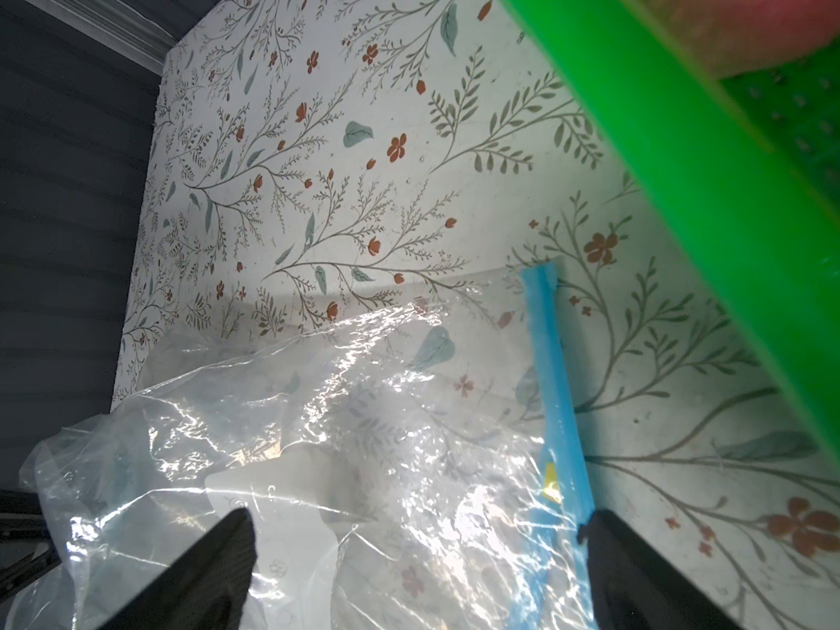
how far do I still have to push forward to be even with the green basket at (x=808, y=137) 0.068 m
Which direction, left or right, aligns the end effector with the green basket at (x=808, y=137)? right
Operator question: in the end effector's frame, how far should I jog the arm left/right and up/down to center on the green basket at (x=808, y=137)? right by 0.123 m, then up by 0.084 m
